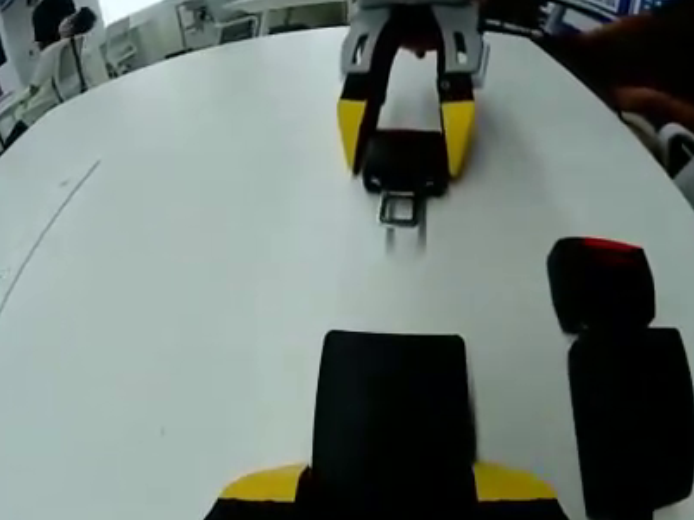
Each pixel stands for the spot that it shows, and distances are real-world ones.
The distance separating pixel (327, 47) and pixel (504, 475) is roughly 559 millimeters.
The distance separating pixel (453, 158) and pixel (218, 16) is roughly 2241 millimeters.
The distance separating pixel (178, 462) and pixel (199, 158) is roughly 242 millimeters.
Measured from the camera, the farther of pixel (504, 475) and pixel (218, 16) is pixel (218, 16).
